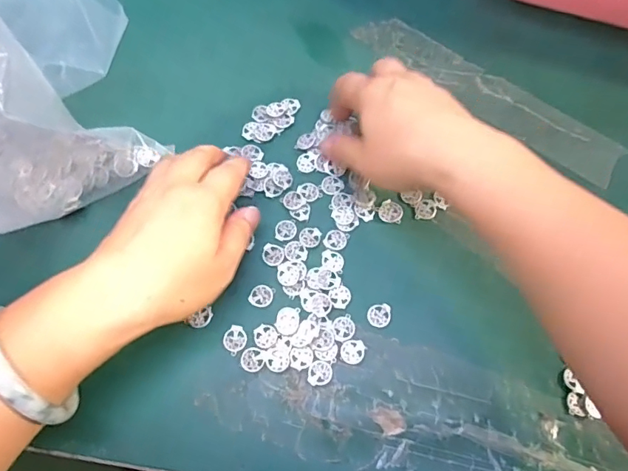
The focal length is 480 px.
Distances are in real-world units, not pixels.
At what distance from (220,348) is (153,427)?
0.193 feet

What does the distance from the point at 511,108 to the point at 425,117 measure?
15.3 cm

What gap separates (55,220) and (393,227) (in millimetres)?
233

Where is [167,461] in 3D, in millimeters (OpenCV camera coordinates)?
(-86, 132, 278)

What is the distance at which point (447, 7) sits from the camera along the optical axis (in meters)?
0.417

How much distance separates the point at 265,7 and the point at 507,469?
1.304 feet

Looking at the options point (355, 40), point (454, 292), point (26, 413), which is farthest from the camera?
point (355, 40)

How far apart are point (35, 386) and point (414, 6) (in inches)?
15.64

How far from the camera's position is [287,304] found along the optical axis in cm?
31.5

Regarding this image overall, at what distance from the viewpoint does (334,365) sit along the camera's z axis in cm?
30.3

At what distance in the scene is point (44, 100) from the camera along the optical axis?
28.7 centimetres

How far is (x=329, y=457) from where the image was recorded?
28.4 cm

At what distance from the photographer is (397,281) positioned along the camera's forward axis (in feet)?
1.066

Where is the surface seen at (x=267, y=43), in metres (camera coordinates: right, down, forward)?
(-0.039, -0.163, 0.405)

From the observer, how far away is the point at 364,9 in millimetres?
415

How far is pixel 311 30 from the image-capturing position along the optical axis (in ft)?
1.342

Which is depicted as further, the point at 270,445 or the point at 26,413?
the point at 270,445

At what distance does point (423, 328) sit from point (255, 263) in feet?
0.395

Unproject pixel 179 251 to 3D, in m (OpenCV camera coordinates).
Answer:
(-0.071, 0.008, 0.251)

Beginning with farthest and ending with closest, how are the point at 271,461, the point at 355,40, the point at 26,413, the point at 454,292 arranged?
the point at 355,40 > the point at 454,292 > the point at 271,461 > the point at 26,413

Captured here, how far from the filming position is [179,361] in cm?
29.9

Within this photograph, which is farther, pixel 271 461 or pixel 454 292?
pixel 454 292
